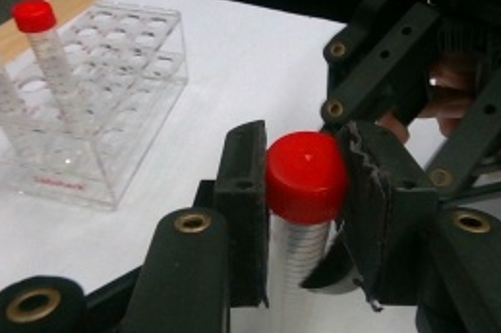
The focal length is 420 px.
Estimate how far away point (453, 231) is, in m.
0.07
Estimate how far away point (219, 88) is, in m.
0.40
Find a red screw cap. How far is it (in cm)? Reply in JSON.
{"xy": [35, 18], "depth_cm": 23.2}
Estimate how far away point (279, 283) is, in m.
0.13
